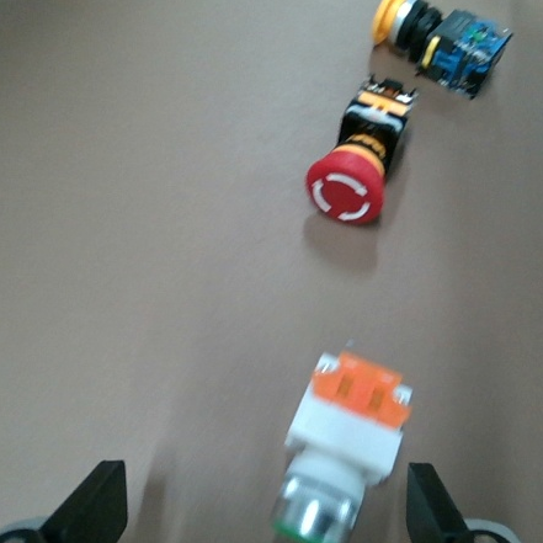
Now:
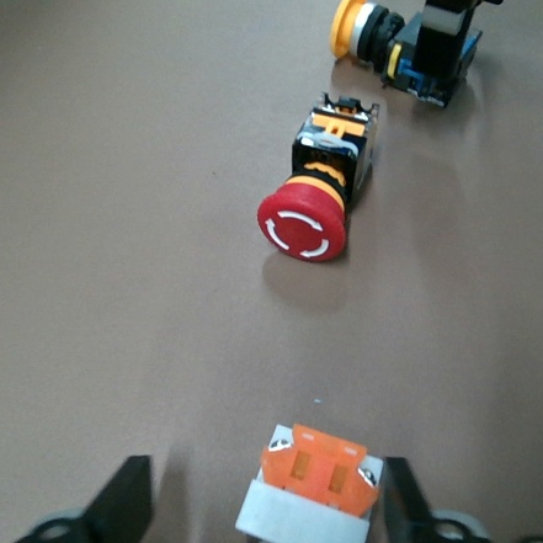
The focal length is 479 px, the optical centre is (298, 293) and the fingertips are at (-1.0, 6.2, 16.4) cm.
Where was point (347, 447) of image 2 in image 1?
[386, 373]
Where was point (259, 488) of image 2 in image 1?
[307, 404]
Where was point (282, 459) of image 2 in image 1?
[329, 380]
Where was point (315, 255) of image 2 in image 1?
[353, 218]
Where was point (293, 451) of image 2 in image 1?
[339, 373]
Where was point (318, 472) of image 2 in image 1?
[360, 392]
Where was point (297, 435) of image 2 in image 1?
[343, 360]
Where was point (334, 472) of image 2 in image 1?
[373, 393]
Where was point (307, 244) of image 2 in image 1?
[348, 206]
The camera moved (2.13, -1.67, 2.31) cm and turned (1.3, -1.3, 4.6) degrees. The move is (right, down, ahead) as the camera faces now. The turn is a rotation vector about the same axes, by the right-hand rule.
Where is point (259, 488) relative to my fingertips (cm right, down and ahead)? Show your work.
Same point in image 1: (307, 404)
Lens distortion: small
Corrected for the turn = (307, 404) rotated by (-1.3, 1.3, -4.6) degrees = (327, 414)
Shift in y = 414 − 488 = -74 px
Pixels from centre = 414 − 293 = 121 px
Depth = (focal length × move down − pixels from centre × move ahead) ÷ shift = (479 × (-1.67) − 121 × 2.31) ÷ (-74) = (-799.93 − 279.51) ÷ (-74) = -1079.44 ÷ (-74) = 14.6 cm
Right of the camera = (x − centre x) × depth ÷ focal length = (259 − 298) × 14.6 ÷ 479 = -1.2 cm
Down from the camera = (y − centre y) × depth ÷ focal length = (488 − 293) × 14.6 ÷ 479 = 5.9 cm
From the fingertips = (right, down, depth) − fingertips = (-1.2, 5.9, 14.6) − (-1.0, 6.2, 16.4) = (-0.2, -0.3, -1.8) cm
Between the fingers? yes
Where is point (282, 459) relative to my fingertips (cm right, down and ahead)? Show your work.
Same point in image 1: (329, 380)
Lens distortion: small
Corrected for the turn = (329, 380) rotated by (-1.3, 1.3, -4.6) degrees = (347, 388)
Shift in y = 388 − 459 = -71 px
Pixels from centre = 388 − 293 = 95 px
Depth = (focal length × move down − pixels from centre × move ahead) ÷ shift = (479 × (-1.67) − 95 × 2.31) ÷ (-71) = (-799.93 − 219.45) ÷ (-71) = -1019.38 ÷ (-71) = 14.4 cm
Right of the camera = (x − centre x) × depth ÷ focal length = (282 − 298) × 14.4 ÷ 479 = -0.5 cm
Down from the camera = (y − centre y) × depth ÷ focal length = (459 − 293) × 14.4 ÷ 479 = 5.0 cm
From the fingertips = (right, down, depth) − fingertips = (-0.5, 5.0, 14.4) − (-1.0, 6.2, 16.4) = (0.5, -1.2, -2.0) cm
Between the fingers? maybe
